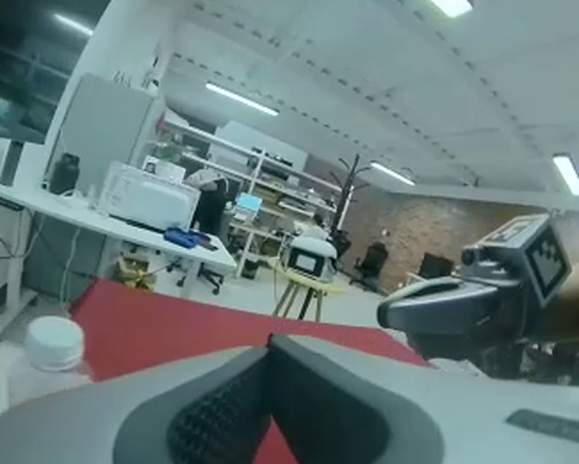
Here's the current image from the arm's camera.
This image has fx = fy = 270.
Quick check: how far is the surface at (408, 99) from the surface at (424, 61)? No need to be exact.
77 centimetres

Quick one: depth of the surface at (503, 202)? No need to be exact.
405 centimetres

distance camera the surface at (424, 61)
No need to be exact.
224 centimetres

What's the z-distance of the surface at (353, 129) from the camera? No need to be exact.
456 centimetres

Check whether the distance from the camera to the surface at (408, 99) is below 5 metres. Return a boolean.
true

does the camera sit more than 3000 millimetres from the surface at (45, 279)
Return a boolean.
false

